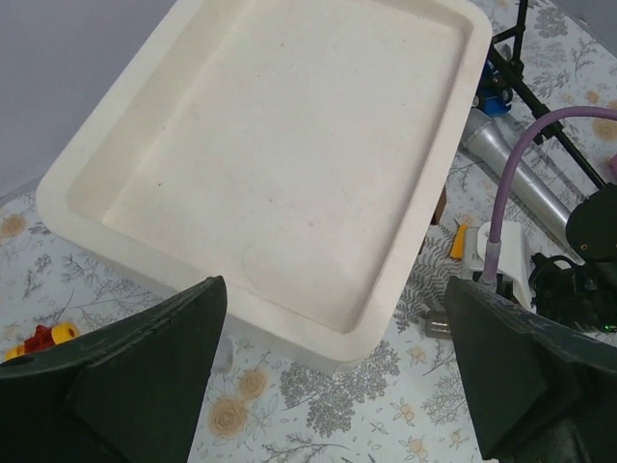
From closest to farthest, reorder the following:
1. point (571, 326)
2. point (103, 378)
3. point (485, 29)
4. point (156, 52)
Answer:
point (103, 378) → point (156, 52) → point (485, 29) → point (571, 326)

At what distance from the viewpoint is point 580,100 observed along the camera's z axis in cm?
56.1

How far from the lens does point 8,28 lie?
0.402 m

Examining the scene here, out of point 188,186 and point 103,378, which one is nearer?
point 103,378

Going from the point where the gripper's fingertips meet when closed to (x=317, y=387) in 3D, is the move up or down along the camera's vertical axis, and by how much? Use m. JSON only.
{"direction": "down", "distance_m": 0.147}

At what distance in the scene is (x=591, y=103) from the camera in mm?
559

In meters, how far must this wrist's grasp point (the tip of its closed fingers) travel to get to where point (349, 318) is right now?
0.087

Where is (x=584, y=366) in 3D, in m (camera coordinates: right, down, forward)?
(0.047, 0.023, 0.066)

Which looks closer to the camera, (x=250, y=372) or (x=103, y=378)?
(x=103, y=378)

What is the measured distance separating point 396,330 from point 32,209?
1.524 feet

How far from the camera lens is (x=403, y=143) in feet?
0.877

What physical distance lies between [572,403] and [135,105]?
25.5 cm

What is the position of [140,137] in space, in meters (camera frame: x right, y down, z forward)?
(-0.103, -0.058, 0.264)

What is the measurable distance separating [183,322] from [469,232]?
278 mm

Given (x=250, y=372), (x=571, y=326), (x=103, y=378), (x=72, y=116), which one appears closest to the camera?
(x=103, y=378)

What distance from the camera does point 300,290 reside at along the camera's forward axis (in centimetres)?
23.6

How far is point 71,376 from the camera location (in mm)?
69

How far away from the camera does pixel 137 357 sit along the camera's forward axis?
0.089m

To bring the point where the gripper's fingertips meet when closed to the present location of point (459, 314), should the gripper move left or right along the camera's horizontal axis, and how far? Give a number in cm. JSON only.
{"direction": "right", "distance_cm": 4.0}

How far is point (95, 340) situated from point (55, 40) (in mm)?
455

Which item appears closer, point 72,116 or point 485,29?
point 485,29

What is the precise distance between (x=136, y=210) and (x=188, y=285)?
0.071m

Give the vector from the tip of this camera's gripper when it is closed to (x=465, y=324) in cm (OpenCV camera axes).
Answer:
(3.9, 0.8, -2.5)

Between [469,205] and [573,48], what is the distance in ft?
1.060

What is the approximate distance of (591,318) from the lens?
312 mm

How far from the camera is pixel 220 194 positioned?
0.260 m

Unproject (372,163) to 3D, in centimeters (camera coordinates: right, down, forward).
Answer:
(4.1, -4.3, 26.2)
